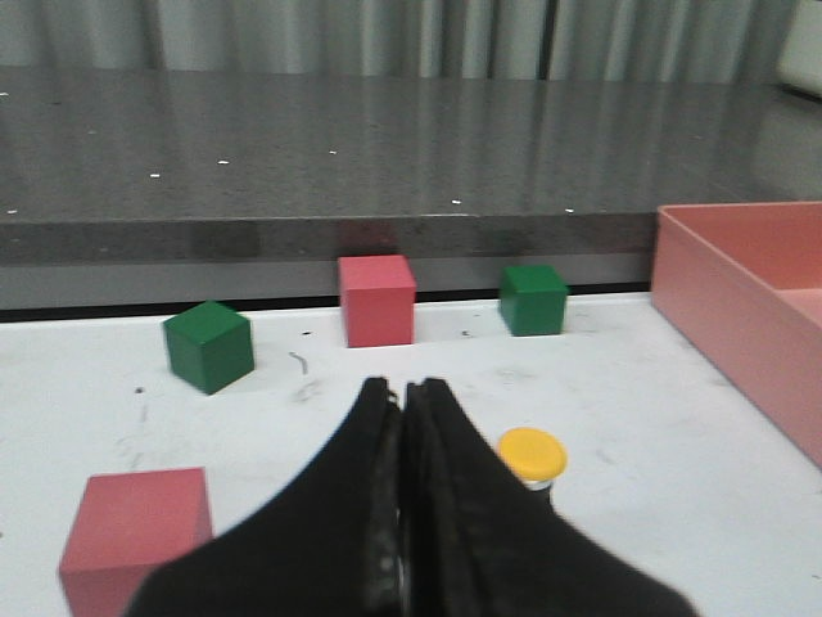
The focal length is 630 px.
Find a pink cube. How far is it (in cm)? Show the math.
Pixel: (378, 286)
Edge pixels: (376, 255), (381, 344)
Apparent size = √((381 - 376)² + (344 - 255)²) = 89 px
Actual size ≈ 8.1 cm
Depth = focal length · actual size / apparent size = 630 · 8.1 / 89 = 57.3 cm
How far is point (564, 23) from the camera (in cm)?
118.2
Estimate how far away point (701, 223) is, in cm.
61.8
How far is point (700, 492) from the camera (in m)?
0.426
